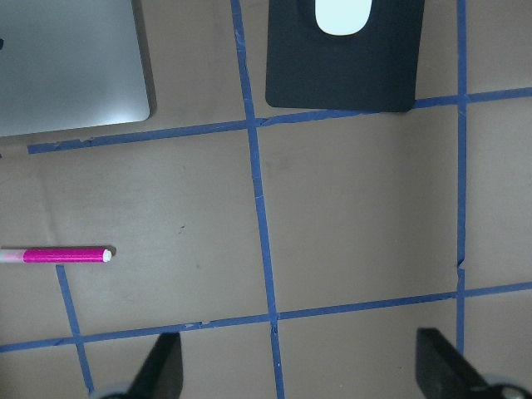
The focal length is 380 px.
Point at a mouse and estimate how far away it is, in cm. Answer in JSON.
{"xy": [343, 14], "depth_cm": 40.0}
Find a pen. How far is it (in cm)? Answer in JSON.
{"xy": [57, 255], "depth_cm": 44.5}
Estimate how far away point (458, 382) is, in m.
0.113
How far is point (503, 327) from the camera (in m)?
0.501
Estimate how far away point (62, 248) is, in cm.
45.3
